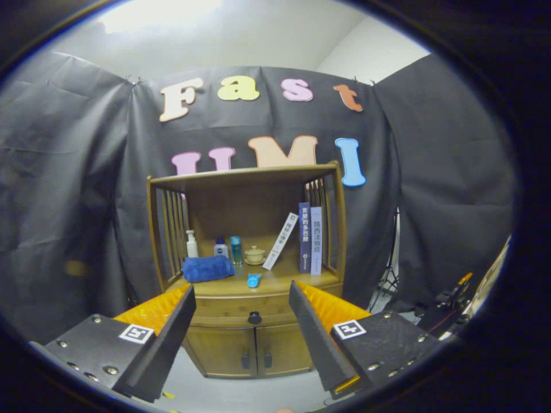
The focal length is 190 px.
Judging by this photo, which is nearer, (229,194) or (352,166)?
(229,194)

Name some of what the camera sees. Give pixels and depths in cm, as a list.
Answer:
- wooden cabinet [247,269]: 68.6 cm
- countertop [285,281]: 55.8 cm
- folded blue towel [207,268]: 55.7 cm

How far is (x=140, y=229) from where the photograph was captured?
71.5cm

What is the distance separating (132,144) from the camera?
71.2 centimetres

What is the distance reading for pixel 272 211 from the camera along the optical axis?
33.66 inches

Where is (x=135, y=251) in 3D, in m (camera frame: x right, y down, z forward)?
(-0.645, 0.241, 0.678)

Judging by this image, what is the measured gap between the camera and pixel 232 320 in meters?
0.453

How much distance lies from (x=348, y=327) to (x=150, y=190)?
21.95 inches

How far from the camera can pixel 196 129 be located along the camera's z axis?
83.0 centimetres

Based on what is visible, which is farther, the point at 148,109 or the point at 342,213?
the point at 148,109

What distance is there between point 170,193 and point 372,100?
5.220 feet

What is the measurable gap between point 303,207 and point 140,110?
1.064 m

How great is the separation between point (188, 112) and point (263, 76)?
0.571 m

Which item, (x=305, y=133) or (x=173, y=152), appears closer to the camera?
(x=173, y=152)

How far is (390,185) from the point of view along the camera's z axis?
1069 millimetres

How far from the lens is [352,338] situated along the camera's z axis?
5.9 cm

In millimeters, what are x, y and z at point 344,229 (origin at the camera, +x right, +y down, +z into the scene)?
(201, 72, 519)

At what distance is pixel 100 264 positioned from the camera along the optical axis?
513 mm
